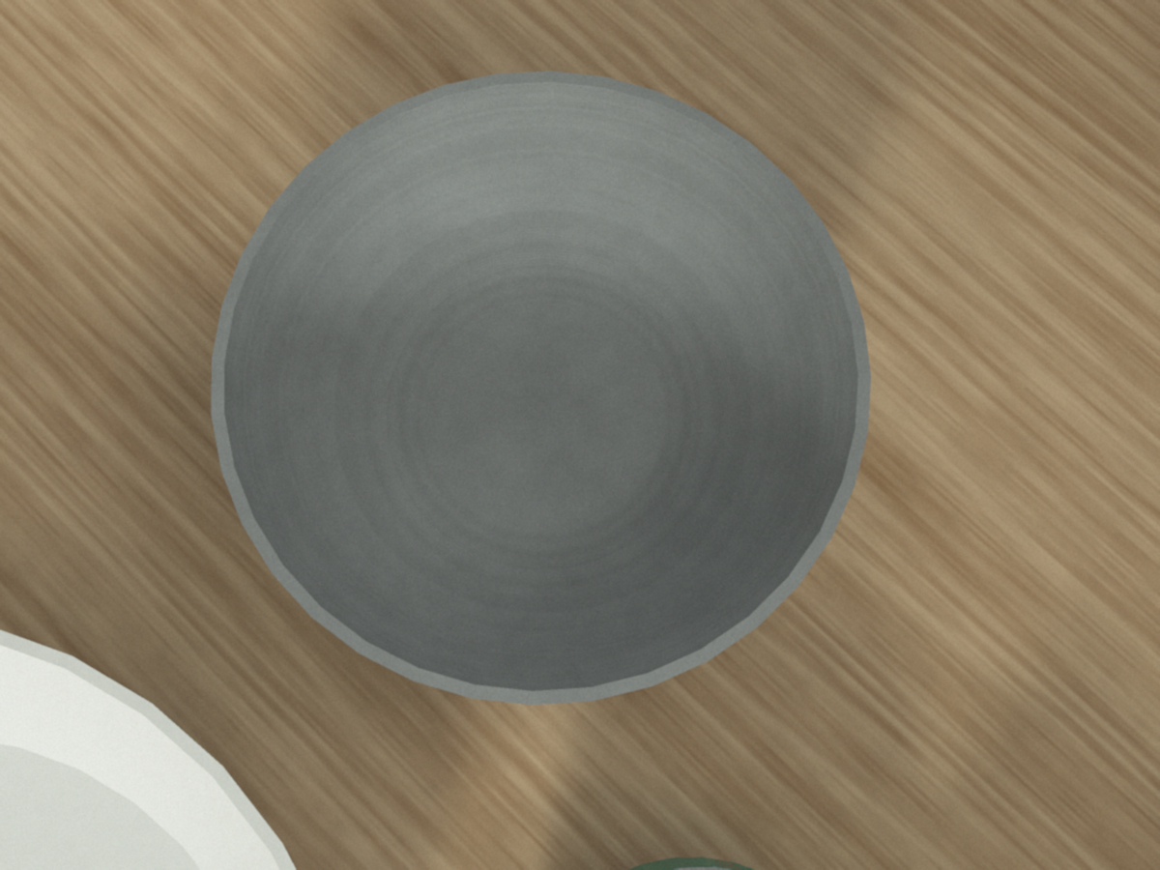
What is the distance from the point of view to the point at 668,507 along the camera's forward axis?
32.8cm

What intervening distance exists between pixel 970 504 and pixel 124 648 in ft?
0.73

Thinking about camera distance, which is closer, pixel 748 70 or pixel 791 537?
pixel 791 537

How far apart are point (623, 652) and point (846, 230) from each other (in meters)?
0.14

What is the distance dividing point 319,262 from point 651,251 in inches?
3.41

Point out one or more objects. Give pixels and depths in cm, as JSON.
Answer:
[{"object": "bowl", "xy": [540, 388], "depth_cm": 33.7}]

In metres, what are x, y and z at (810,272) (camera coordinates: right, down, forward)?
(0.056, -0.040, 0.309)

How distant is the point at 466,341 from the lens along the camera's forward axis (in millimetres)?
339

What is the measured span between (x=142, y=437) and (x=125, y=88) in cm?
10.3

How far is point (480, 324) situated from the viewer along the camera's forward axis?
341mm

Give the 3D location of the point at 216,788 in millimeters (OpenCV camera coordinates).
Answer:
(-79, 76, 274)

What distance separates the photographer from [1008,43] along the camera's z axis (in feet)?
1.21

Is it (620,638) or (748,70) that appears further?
(748,70)

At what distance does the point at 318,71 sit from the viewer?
36.2 cm

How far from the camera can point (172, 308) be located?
345 millimetres

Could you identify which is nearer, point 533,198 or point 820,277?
point 820,277

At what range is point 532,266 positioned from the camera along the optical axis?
34.4cm

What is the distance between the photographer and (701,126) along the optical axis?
0.31m
